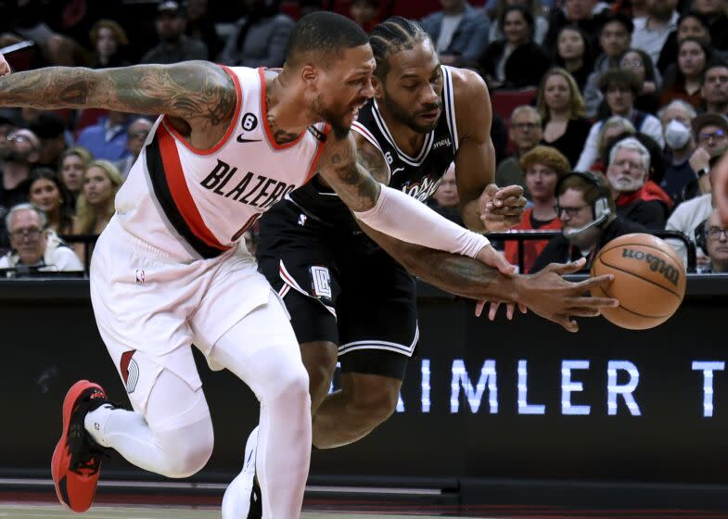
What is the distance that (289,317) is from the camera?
9750 mm

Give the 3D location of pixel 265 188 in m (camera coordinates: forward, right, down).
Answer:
(8.46, -0.35, -0.25)

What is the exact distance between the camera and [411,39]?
9922mm

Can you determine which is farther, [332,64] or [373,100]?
[373,100]

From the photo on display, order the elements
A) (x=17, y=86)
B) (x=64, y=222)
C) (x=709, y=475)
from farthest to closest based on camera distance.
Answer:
1. (x=64, y=222)
2. (x=709, y=475)
3. (x=17, y=86)

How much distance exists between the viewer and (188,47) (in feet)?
76.6

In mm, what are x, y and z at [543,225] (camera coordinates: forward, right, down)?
(15320, 1160, -218)

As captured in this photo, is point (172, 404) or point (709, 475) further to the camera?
point (709, 475)

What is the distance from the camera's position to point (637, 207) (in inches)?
581

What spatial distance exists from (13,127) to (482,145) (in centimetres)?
1154

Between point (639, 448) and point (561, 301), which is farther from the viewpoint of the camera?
point (639, 448)

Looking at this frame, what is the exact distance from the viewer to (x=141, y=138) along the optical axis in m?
19.1

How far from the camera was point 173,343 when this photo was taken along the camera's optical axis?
27.2 feet

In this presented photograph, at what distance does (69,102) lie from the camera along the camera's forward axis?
795 cm

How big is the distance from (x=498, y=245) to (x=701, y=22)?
4514 mm

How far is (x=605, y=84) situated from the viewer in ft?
58.2

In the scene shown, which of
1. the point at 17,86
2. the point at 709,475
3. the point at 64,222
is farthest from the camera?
the point at 64,222

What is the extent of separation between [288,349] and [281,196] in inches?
27.5

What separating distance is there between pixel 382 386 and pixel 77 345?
370 cm

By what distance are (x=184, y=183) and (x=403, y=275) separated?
8.87ft

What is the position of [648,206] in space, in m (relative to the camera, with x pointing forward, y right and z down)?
(14.72, 1.76, -0.33)

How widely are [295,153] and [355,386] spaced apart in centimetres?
242

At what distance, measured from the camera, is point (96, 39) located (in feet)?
82.5
